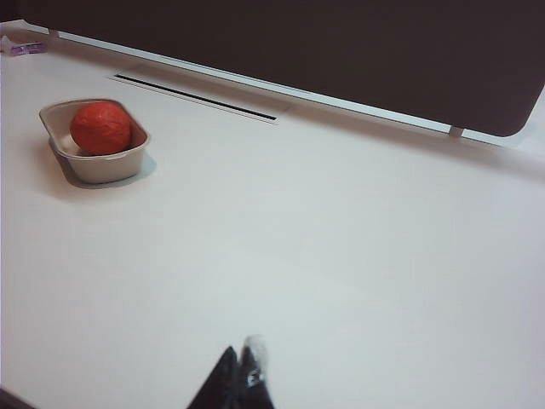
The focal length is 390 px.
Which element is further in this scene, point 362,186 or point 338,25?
point 338,25

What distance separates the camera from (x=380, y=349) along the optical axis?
1.130 feet

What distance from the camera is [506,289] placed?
424 mm

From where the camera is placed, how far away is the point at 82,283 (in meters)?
0.370

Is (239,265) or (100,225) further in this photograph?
(100,225)

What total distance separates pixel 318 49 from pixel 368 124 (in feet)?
0.570

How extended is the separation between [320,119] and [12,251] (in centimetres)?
54.6

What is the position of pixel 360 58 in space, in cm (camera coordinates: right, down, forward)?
(15.5, -27.0, 72.6)

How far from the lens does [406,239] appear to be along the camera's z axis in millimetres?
475

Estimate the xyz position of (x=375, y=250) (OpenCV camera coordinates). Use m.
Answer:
(0.115, 0.055, 0.454)

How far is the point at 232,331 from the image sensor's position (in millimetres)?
344

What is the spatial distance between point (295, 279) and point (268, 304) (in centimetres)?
4.5

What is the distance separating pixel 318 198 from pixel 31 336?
0.355 meters

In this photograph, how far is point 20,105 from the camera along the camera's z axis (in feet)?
2.200

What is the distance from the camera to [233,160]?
23.24 inches

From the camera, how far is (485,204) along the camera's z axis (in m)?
0.561

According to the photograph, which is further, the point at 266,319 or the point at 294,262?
the point at 294,262
